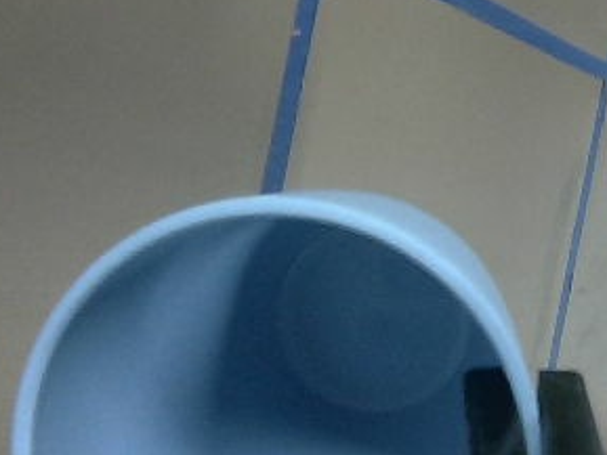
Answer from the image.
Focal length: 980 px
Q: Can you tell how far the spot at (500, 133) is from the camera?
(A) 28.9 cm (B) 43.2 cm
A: B
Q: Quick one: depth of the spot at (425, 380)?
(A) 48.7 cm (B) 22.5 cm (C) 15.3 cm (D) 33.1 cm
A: B
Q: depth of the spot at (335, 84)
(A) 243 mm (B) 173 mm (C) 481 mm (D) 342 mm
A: D
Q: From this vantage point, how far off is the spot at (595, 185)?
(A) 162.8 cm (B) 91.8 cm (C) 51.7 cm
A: C
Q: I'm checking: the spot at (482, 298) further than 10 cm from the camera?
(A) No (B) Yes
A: B
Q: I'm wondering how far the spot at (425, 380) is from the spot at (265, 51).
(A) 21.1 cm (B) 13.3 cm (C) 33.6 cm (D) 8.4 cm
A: B
